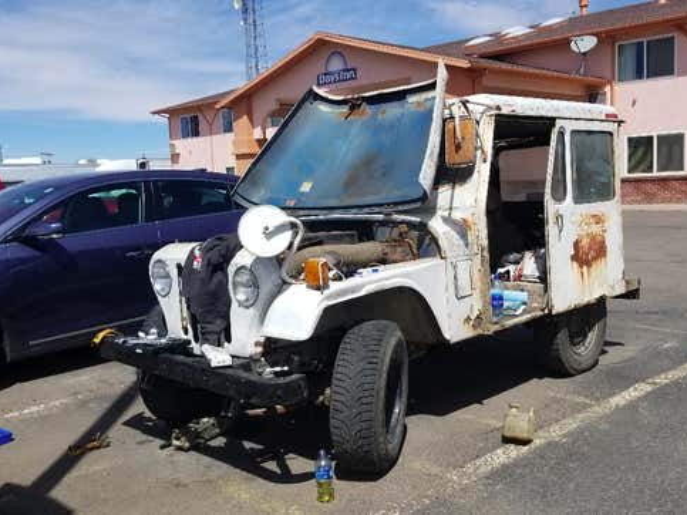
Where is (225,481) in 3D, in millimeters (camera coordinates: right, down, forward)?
(-633, 1206, 4193)

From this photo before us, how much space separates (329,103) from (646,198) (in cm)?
2063

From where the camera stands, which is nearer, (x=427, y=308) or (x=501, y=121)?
(x=427, y=308)

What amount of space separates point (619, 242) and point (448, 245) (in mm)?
2189

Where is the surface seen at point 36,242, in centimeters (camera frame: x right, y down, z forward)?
(-243, -12, 627)

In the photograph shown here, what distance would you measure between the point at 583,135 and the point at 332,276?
2.64 meters

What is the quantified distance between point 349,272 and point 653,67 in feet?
72.9

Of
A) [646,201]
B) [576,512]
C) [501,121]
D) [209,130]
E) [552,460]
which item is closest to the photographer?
[576,512]

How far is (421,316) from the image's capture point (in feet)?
14.9

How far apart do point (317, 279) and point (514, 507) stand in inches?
57.1

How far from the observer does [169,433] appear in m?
5.01

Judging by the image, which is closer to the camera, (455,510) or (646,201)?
(455,510)

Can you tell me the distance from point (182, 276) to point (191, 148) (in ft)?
123

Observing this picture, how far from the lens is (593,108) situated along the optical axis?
5.79 m

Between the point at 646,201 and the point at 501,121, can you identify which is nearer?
the point at 501,121

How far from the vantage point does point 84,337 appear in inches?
256

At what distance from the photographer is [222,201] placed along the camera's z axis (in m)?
7.65

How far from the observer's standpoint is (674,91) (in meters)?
22.9

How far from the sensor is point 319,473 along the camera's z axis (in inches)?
150

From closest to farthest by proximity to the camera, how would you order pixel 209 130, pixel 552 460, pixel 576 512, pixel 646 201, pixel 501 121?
1. pixel 576 512
2. pixel 552 460
3. pixel 501 121
4. pixel 646 201
5. pixel 209 130

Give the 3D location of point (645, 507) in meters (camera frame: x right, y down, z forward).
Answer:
(1.43, 1.18, 3.57)

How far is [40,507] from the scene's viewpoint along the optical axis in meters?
4.05

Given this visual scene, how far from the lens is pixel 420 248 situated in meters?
4.66
